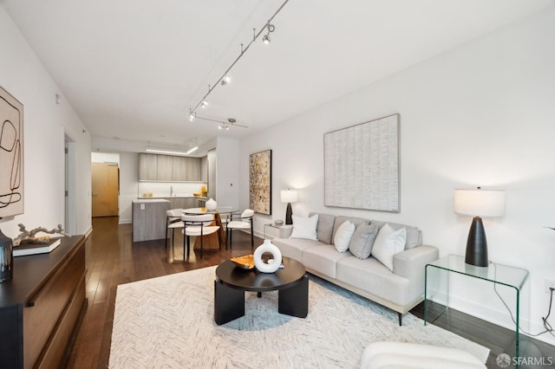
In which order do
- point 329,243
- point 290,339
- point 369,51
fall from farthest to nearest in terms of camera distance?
point 329,243
point 369,51
point 290,339

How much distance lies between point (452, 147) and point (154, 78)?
3.69m

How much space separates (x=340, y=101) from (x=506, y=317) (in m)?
3.19

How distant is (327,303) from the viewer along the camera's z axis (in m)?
2.57

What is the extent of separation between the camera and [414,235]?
2.71m

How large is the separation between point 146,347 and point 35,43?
10.2ft

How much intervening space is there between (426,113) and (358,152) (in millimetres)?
943

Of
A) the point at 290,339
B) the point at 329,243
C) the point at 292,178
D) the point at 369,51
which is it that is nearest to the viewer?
the point at 290,339

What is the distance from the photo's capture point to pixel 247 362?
1.71 m

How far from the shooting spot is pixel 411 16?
2027 millimetres

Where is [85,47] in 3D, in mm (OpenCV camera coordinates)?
(-2002, -1433, 2459)

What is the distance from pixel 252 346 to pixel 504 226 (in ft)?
8.17

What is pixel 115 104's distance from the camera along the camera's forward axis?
13.5ft

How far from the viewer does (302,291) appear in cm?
231

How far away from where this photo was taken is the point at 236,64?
2.81 metres

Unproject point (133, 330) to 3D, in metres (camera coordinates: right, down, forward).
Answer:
(-1.27, 1.29, 2.08)

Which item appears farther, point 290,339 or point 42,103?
point 42,103

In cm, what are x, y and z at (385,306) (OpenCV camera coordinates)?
(110, 124, 240)

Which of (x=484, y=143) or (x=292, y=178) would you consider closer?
(x=484, y=143)

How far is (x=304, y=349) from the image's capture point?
186cm

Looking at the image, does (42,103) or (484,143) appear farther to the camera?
(42,103)

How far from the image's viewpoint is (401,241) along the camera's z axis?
255 centimetres

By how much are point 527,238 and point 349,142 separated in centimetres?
215
